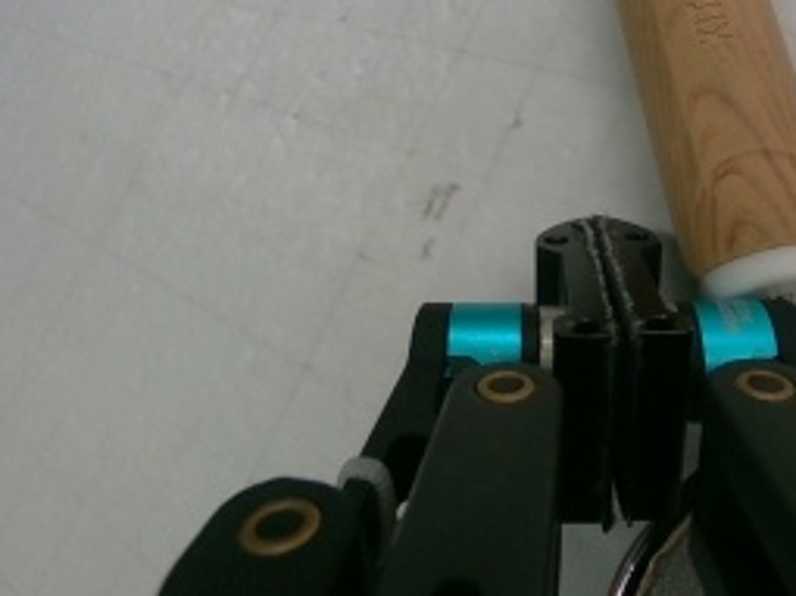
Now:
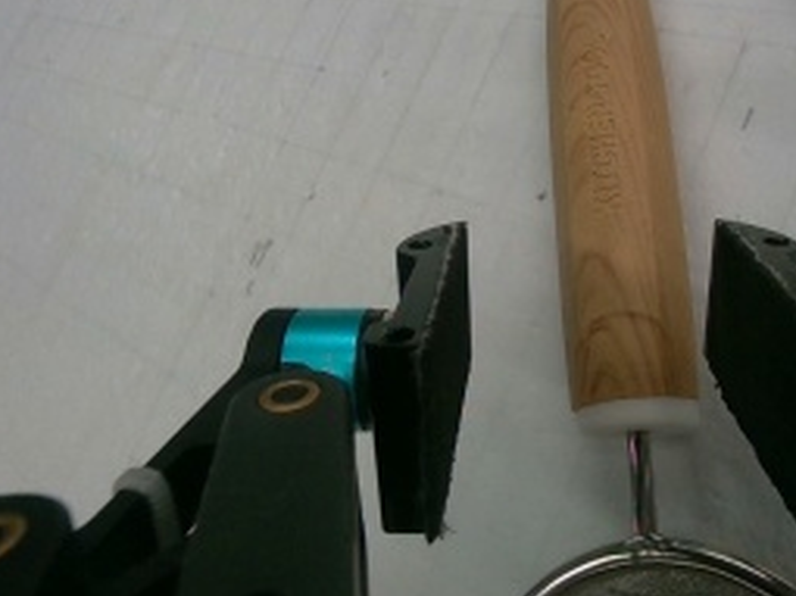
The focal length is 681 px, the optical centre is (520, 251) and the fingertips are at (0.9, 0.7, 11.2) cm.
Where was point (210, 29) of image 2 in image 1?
out of view
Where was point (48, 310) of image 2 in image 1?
[102, 273]
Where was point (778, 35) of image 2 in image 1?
out of view
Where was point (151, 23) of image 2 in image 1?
out of view
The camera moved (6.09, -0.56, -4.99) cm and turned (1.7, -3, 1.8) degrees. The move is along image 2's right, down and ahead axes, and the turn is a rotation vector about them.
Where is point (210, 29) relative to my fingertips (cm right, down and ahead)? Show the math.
Same point in image 1: out of view, so can't triangulate
Depth by eye ~ 22.8 cm
Right of the camera = (x - centre x) * depth / focal length = (210 - 520) * 22.8 / 681 = -10.4 cm
Down from the camera = (y - centre y) * depth / focal length = (29 - 251) * 22.8 / 681 = -7.4 cm
From the fingertips = (right, down, depth) - fingertips = (-10.4, -7.4, 22.8) - (0.9, 0.7, 11.2) = (-11.3, -8.1, 11.6) cm
Between the fingers? no
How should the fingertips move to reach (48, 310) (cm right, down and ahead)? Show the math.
Same point in image 1: (102, 273)
Lens distortion: small
Corrected for the turn = (102, 273) rotated by (-1.7, 3, -1.8) degrees = (150, 305)
Parallax in x = 150 - 48 = 102 px
Pixels from centre = 150 - 520 = -370 px
Depth = (focal length * move right - pixels from centre * move ahead) / parallax = (681 * 6.09 - (-370) * (-4.99)) / 102 = (4147.29 - 1846.3) / 102 = 2300.99 / 102 = 22.6 cm
Right of the camera ~ -15.9 cm
Down from the camera ~ 2.0 cm
From the fingertips = (right, down, depth) - fingertips = (-15.9, 2.0, 22.6) - (0.9, 0.7, 11.2) = (-16.8, 1.3, 11.4) cm
Between the fingers? no
